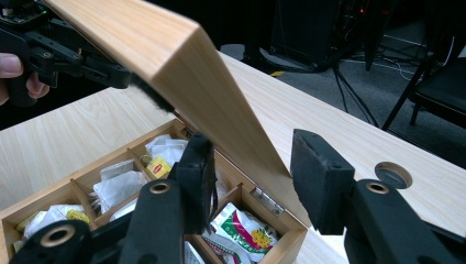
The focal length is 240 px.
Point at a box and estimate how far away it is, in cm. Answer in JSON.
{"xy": [68, 191], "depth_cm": 27.6}
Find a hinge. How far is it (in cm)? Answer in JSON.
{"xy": [256, 194], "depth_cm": 25.4}
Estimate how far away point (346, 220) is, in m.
0.070
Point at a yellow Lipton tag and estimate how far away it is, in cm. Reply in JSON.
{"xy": [159, 167], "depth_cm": 29.8}
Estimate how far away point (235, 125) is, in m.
0.063
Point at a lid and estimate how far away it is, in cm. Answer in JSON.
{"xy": [156, 41], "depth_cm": 4.3}
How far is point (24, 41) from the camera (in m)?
0.196
